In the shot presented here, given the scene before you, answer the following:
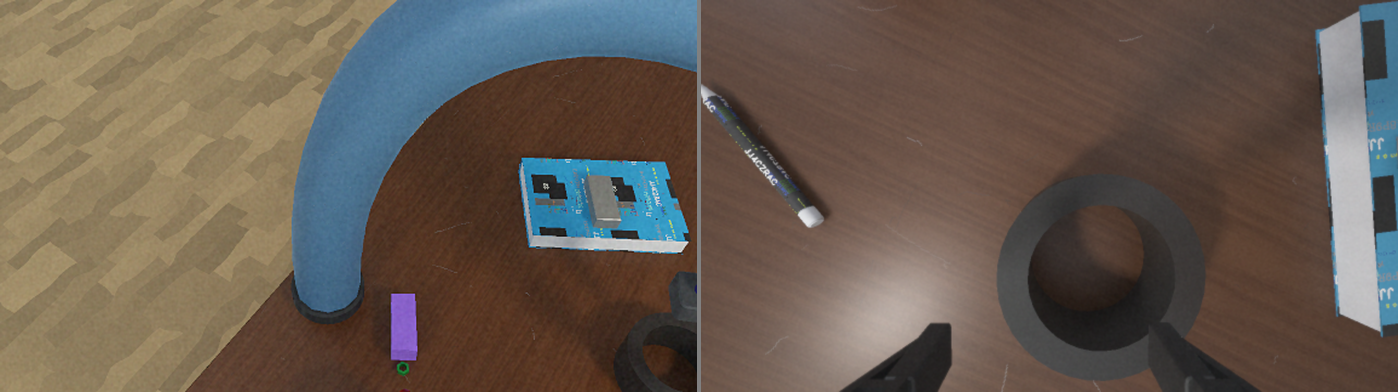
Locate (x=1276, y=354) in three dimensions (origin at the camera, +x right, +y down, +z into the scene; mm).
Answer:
(158, 110, 207)

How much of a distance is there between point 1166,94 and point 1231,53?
0.050m

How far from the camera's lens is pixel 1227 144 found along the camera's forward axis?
0.654 feet

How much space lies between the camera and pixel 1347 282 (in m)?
0.198

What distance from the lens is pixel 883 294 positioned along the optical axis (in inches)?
7.82

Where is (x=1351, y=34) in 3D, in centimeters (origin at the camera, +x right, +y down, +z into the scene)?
(17.9, -9.6, 17.7)

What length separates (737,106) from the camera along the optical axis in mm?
191

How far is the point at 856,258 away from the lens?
0.197 meters

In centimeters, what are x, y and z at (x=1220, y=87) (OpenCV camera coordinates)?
(11.3, -7.2, 19.8)

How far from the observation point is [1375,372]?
210 mm

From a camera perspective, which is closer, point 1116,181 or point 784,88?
point 1116,181

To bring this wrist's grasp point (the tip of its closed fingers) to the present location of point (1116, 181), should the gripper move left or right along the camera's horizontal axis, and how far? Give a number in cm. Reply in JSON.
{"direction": "right", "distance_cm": 3.4}

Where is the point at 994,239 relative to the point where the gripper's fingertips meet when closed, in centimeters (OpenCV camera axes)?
(-3.7, -1.8, 10.4)

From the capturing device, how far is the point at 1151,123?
0.648 ft

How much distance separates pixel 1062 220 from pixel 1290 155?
15.9 centimetres

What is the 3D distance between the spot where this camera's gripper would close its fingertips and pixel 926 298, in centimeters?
13.6

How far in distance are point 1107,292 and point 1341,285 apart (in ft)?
0.520

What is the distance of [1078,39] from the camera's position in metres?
0.194

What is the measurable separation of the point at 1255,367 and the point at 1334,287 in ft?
0.252

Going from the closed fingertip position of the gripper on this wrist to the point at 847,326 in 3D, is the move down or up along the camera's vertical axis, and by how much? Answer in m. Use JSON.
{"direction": "down", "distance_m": 0.040}

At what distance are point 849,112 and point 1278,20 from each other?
28.7 cm

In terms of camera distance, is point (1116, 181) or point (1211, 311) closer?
point (1116, 181)

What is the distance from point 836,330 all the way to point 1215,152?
0.279 metres

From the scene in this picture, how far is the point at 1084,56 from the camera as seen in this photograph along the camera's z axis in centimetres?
19.4

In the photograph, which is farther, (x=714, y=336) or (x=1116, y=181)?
(x=714, y=336)
